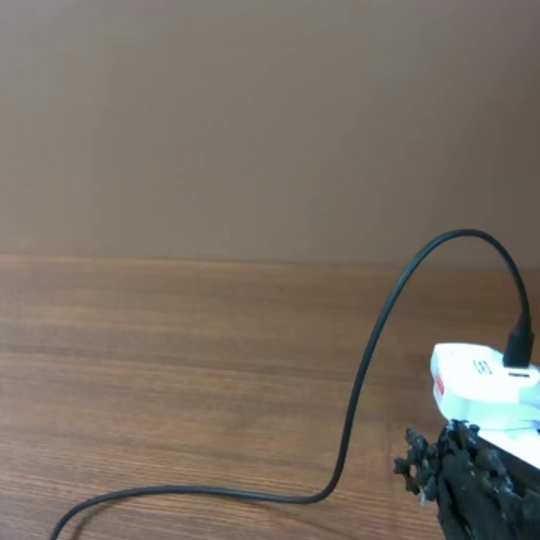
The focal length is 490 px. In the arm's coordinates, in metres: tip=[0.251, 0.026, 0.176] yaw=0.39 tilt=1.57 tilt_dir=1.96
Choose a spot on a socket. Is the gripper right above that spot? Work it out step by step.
Socket: at (497, 383)
Going straight down, the gripper lands: below the image
Offset right in the image ≈ 0.181 m
Offset up in the image ≈ 0.174 m
Image right, in the arm's axes = (cos(yaw), sin(yaw)) = (cos(0.39), sin(0.39)) = (0.925, 0.380)
Image up, in the arm's axes = (-sin(yaw), cos(yaw)) = (-0.380, 0.925)
Move = offset right × image right + offset up × image up = 0.181 × (0.925, 0.380) + 0.174 × (-0.380, 0.925) = (0.101, 0.230) m
Goal = tip + move = (0.251, 0.026) + (0.101, 0.230) = (0.352, 0.256) m
Length of the move = √(0.101² + 0.230²) = 0.251 m
Lined up (within 0.02 m)? 0.251 ≥ 0.02, so no
